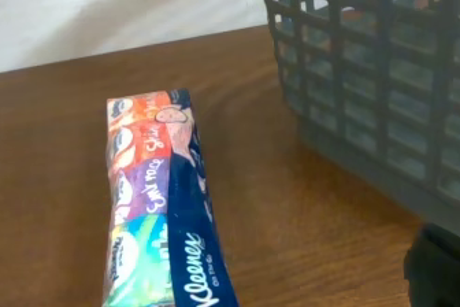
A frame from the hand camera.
Q1. What's the distance from the claw tips to the basket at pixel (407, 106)?
A1. 22.7 centimeters

